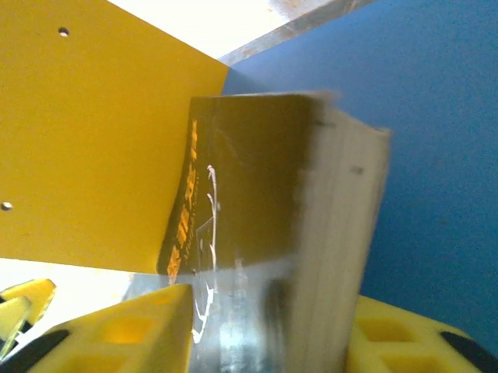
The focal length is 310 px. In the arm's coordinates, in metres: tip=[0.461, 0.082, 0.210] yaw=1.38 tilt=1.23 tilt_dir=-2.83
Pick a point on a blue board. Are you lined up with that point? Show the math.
Blue board: pixel (436, 117)
Spot straight below the gripper: (352, 309)
Offset right in the picture ~ 0.051 m
Offset up in the picture ~ 0.061 m
Picture right, in the arm's axes = (cos(yaw), sin(yaw)) = (cos(1.38), sin(1.38)) = (0.190, 0.982)
Picture up, in the arm's axes = (-sin(yaw), cos(yaw)) = (-0.982, 0.190)
Move = offset right * picture right + offset up * picture up = 0.051 * (0.190, 0.982) + 0.061 * (-0.982, 0.190) = (-0.050, 0.062) m
Target = tip + move = (0.461, 0.082) + (-0.050, 0.062) = (0.411, 0.144) m
Length of the move = sqrt((-0.050)**2 + 0.062**2) = 0.080 m
Lined up (within 0.02 m)? 0.080 >= 0.02, so no
